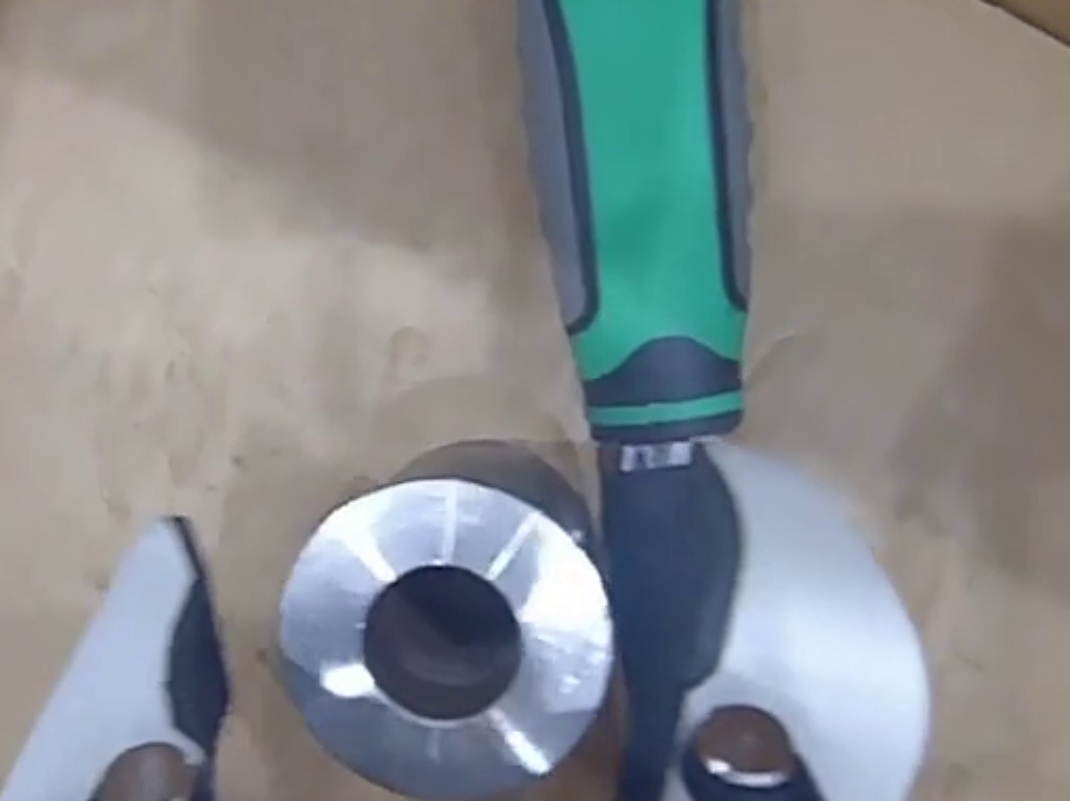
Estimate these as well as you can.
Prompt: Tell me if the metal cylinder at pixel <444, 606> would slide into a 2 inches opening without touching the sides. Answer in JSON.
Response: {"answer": true}

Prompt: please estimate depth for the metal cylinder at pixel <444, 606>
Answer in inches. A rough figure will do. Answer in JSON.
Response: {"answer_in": 5}

